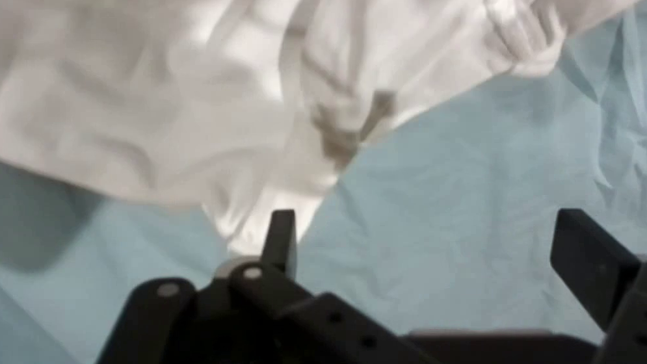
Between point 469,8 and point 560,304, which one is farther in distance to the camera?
point 560,304

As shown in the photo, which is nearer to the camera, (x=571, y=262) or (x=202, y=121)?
(x=571, y=262)

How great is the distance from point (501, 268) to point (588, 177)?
11.4 centimetres

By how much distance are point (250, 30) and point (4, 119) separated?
0.104 m

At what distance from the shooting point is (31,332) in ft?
0.990

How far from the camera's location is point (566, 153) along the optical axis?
353 mm

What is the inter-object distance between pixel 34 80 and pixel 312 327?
162 mm

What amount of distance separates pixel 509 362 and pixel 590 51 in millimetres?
270

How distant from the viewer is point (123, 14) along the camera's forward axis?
0.187 metres

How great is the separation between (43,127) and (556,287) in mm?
493

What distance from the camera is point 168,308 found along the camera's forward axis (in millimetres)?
102

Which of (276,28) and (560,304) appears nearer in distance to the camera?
(276,28)

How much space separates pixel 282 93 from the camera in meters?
0.207

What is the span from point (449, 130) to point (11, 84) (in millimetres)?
231

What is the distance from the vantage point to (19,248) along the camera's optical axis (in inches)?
10.35

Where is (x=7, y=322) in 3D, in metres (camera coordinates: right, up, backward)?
(-0.187, -0.083, -0.289)

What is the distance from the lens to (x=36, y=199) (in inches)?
9.77

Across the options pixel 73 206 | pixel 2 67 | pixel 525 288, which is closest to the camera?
pixel 2 67

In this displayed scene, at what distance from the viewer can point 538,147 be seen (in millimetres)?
339

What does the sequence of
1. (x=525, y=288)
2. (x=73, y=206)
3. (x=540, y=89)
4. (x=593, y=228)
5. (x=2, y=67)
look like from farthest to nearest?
(x=525, y=288) > (x=540, y=89) > (x=73, y=206) > (x=2, y=67) > (x=593, y=228)

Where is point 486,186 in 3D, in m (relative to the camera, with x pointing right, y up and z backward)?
(0.121, -0.004, -0.352)

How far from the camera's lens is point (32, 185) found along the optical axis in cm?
24.2

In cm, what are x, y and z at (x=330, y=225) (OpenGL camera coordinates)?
(0.5, -3.0, -33.0)
